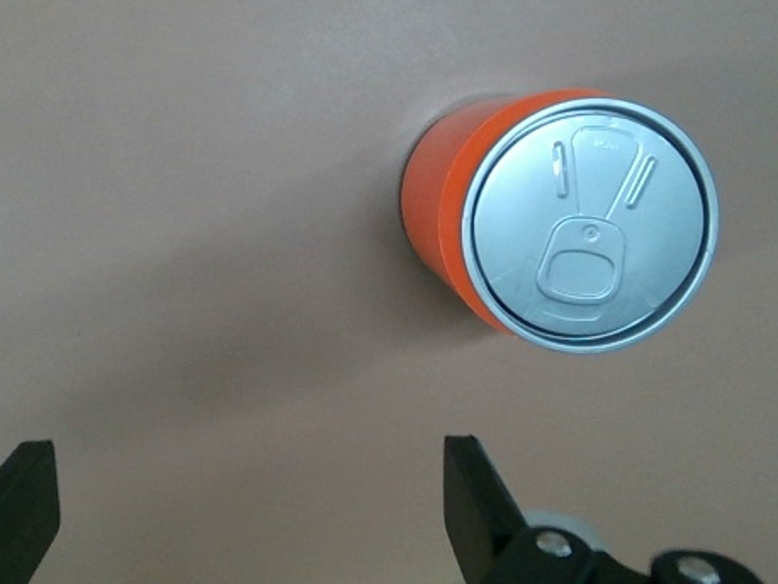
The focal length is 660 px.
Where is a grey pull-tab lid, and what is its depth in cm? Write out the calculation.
Location: (590, 206)
Edges: (462, 224), (715, 224)
Span in the image = 715 - 462 = 253 px
Real span ~ 16.1 cm
Distance = focal length * real span / span in the image = 660 * 16.1 / 253 = 42.0 cm
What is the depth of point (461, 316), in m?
0.641
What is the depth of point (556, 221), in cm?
41.9
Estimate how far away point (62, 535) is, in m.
0.678
